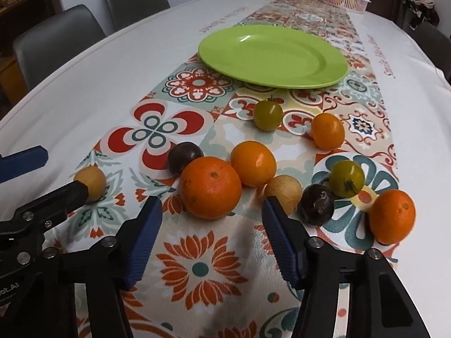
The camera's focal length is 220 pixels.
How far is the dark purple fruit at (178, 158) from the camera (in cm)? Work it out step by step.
Actual size ≈ 2.8 cm
Opposite edges: (167, 168), (195, 144)
Size in pixels = √((195 - 167)² + (168 - 144)²) = 37 px
Depth = focal length · actual size / size in pixels = 220 · 2.8 / 37 = 16.6 cm
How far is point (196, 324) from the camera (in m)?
0.092
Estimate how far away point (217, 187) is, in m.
0.125
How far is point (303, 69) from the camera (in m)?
0.264
